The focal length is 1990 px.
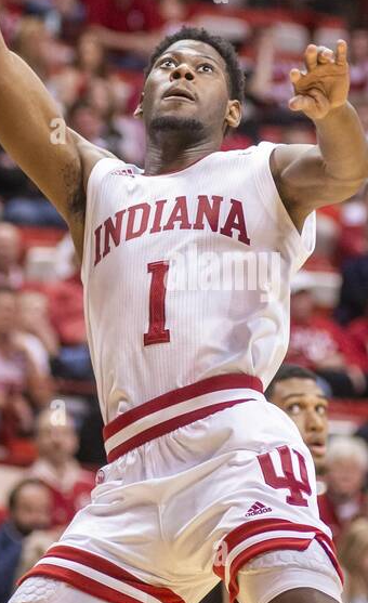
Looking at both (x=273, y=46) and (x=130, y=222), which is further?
(x=273, y=46)

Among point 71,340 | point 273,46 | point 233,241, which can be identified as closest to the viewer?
point 233,241

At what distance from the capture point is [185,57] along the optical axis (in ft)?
19.3

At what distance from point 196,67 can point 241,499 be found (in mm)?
1427

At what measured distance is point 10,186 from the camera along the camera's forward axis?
1379cm

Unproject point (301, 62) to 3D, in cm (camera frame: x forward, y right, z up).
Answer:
(1660, 98, 199)

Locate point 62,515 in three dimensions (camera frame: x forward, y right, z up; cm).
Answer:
(1024, -63, -110)

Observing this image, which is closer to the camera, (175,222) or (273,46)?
(175,222)

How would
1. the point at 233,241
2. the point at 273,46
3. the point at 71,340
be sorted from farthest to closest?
the point at 273,46 → the point at 71,340 → the point at 233,241

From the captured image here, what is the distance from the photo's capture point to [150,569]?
5163mm

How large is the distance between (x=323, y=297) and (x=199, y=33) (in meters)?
8.00

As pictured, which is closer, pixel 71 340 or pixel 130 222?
pixel 130 222

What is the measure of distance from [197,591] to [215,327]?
0.71 m

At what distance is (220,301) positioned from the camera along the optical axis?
5429mm

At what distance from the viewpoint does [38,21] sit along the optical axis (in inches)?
556

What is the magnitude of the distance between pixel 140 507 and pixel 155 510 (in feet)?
0.15

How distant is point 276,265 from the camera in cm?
549

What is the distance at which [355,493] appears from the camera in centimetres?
1075

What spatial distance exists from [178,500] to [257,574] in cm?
34

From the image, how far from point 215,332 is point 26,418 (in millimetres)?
6173

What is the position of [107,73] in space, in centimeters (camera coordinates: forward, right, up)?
(1451, -55, 166)

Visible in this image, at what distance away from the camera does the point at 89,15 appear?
15.9 metres

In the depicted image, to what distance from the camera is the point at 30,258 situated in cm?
1317
